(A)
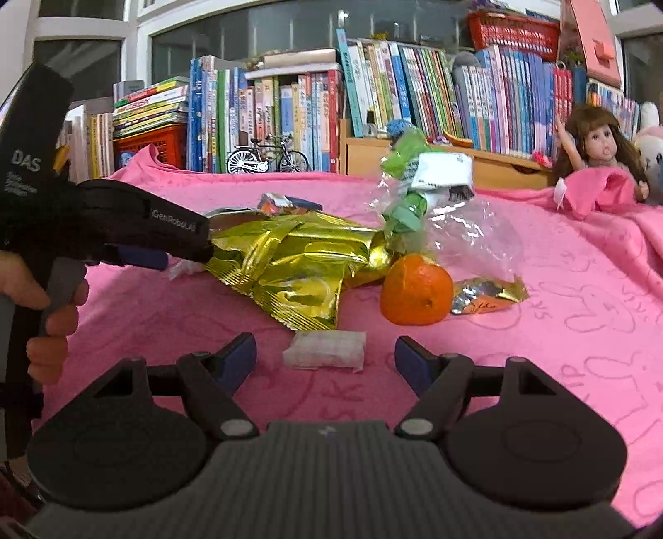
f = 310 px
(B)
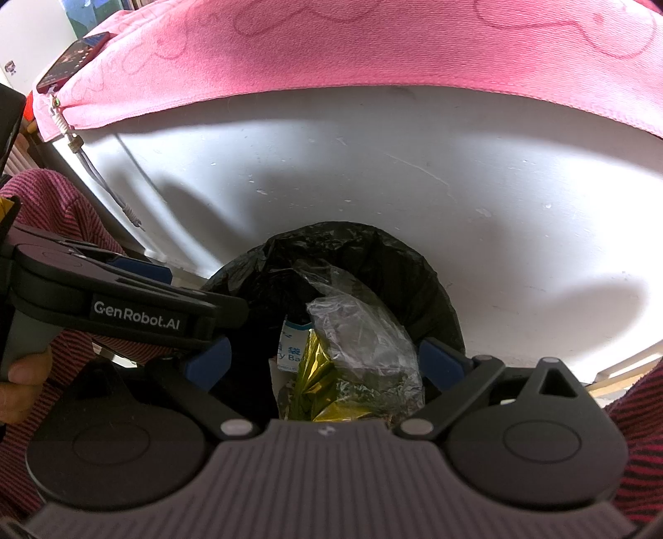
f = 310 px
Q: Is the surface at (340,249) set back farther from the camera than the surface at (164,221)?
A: no
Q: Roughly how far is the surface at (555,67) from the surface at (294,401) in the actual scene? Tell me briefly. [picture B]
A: 35.8 cm
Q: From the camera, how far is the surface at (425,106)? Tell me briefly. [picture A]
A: Looks like 57.5 cm.
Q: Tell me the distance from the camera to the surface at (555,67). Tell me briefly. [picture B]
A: 9.6 cm.
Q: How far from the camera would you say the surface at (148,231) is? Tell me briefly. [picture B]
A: Roughly 70.4 cm from the viewpoint.
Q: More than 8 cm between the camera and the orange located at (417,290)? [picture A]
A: yes
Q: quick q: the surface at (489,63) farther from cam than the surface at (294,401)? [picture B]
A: no
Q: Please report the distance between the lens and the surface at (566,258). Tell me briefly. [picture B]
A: I'd say 25.2 cm.
